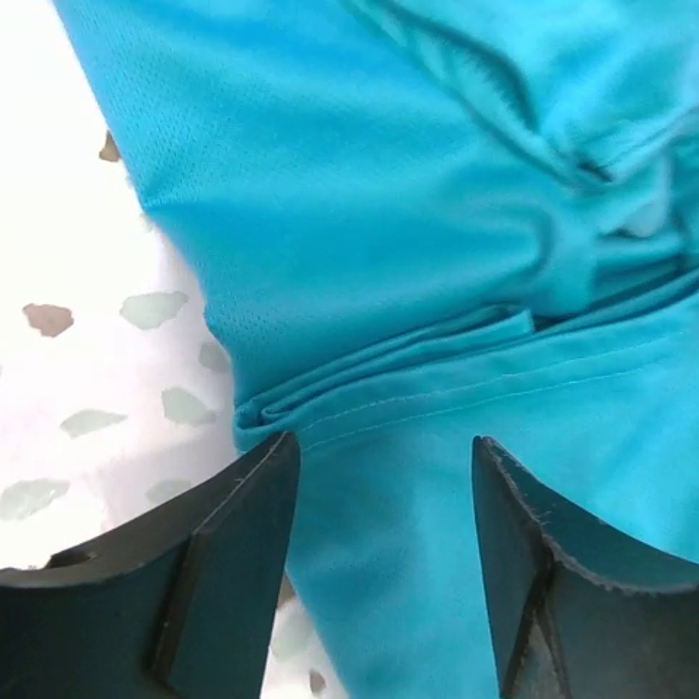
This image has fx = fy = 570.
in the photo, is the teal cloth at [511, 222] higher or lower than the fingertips higher
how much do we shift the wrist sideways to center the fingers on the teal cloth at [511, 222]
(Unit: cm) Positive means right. 3.8
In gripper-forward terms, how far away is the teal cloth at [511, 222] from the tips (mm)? 66
